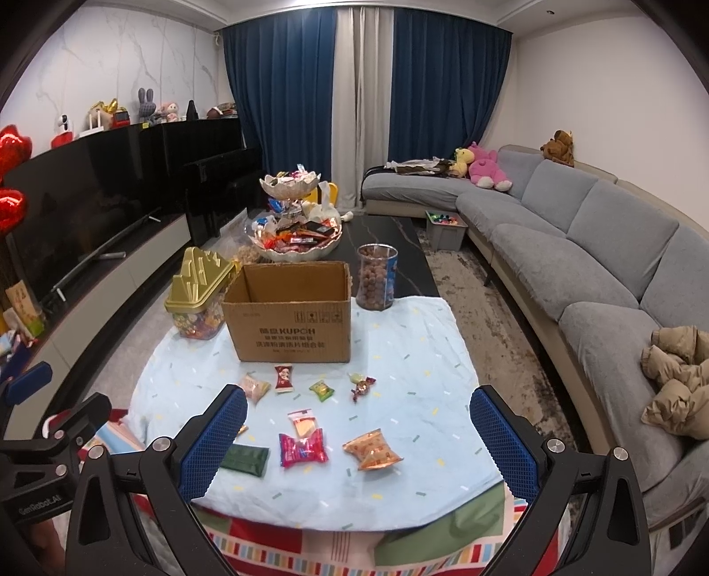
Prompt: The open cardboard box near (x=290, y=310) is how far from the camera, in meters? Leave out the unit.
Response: 0.45

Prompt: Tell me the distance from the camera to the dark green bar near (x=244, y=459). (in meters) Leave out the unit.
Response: 0.35

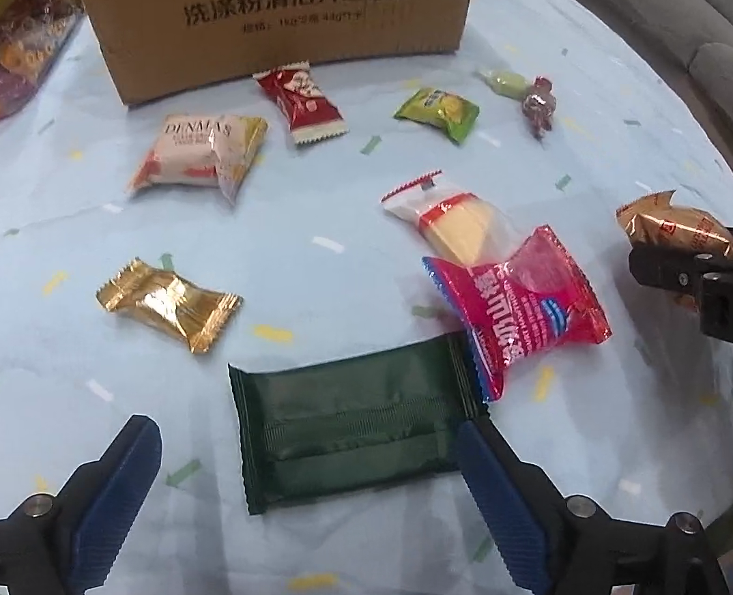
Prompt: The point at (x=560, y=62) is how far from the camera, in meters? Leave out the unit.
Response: 0.28

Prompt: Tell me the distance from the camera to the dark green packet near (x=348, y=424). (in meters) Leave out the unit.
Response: 0.14

